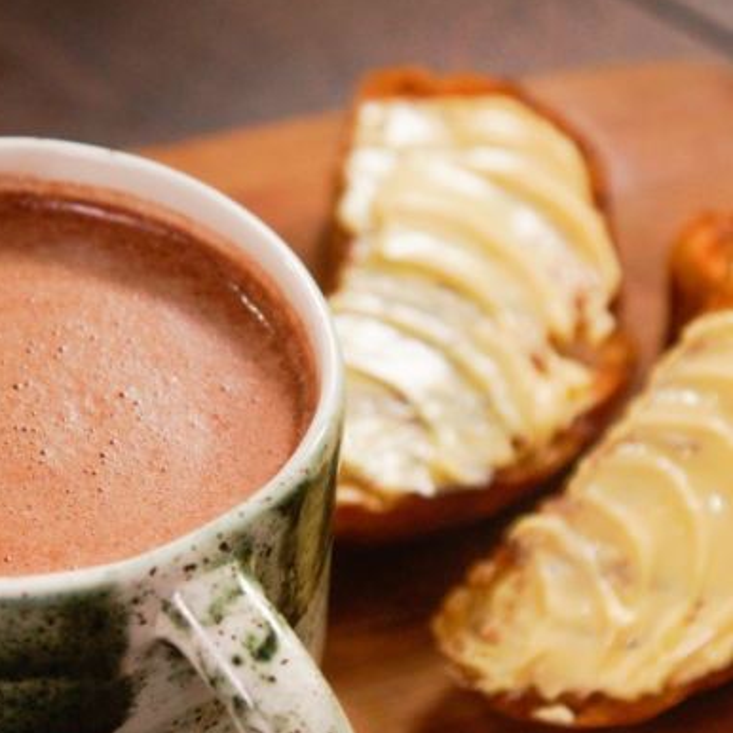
Jaw opening for the toasted bread slice seen at 468,302?
A) 18 cm
B) 9 cm
C) 5 cm
Answer:
C
Could you estimate how far the speckled glaze mug seen at 42,680 is from the camera?
A) 60 cm
B) 34 cm
Answer:
B
Distance from camera: which is greater, the hot chocolate or the toasted bread slice seen at 468,302?
A) the hot chocolate
B) the toasted bread slice
Answer:
B
